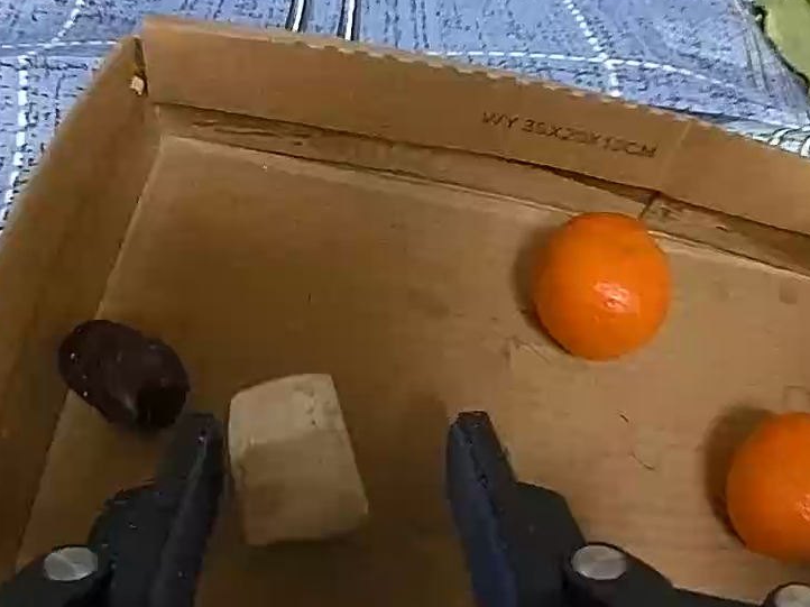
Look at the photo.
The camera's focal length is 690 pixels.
> Reply with right or left: which side of the small dark fruit located at <117, 367> is the pale chunk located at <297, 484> on in the image?
right
> Hey, can you tell me whether the cardboard tray located at <267, 200> is closer to the camera or farther from it than the pale chunk?
farther
> Direction check: does moving the small dark fruit located at <117, 367> to the cardboard tray located at <267, 200> mean going left or right in the image?
right
